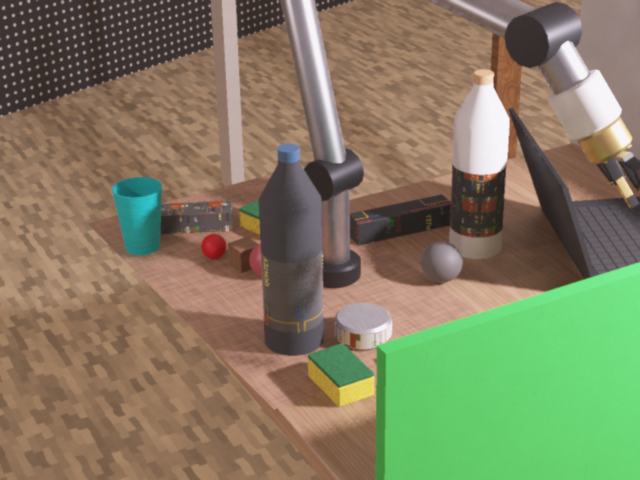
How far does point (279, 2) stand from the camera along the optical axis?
224.01 inches

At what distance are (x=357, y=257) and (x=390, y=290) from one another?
0.256 ft

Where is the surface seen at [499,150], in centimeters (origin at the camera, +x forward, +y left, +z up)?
(194.2, -28.7, 14.3)

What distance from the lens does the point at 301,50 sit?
1.81 m

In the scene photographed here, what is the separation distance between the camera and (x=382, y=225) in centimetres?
207.3

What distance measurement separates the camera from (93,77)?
5036mm

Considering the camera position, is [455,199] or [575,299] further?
[455,199]

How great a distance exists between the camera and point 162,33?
17.164 feet

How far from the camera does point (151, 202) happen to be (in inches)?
79.00

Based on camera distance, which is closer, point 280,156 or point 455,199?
point 280,156

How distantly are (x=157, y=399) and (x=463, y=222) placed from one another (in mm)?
1312

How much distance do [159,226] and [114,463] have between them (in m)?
0.98

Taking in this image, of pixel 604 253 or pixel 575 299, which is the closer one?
pixel 575 299

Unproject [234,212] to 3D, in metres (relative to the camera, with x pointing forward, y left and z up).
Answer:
(2.192, 0.154, 0.050)

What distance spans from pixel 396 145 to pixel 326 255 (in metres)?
2.56

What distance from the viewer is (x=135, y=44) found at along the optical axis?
5143 millimetres

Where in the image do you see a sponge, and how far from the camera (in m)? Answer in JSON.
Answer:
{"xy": [341, 374], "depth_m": 1.662}

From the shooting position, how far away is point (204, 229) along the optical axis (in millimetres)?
2122
